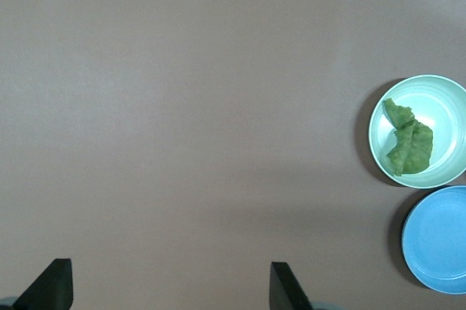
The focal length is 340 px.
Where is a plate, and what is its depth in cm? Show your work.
Location: (436, 227)
Opposite edges: (434, 192), (434, 289)
Apparent span = 289 − 192 = 97 px
Physical span ≈ 17.5 cm
Depth = focal length × physical span / apparent span = 340 × 17.5 / 97 = 61.3 cm
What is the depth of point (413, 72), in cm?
59.8
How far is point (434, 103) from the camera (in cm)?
59.3
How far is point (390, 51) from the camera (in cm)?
59.5
